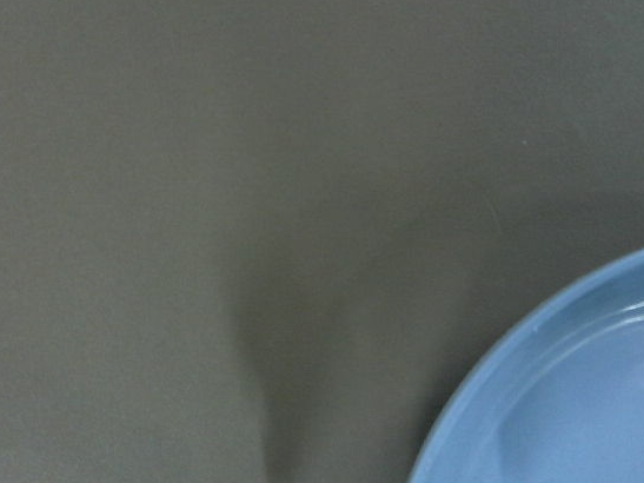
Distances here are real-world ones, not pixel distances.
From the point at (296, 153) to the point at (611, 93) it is 9.5 cm.
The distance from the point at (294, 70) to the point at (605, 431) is 14.0 cm.
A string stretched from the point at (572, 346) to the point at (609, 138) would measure 6.3 cm.
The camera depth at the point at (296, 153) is 15.6 cm.
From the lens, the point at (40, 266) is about 15.4 cm away.
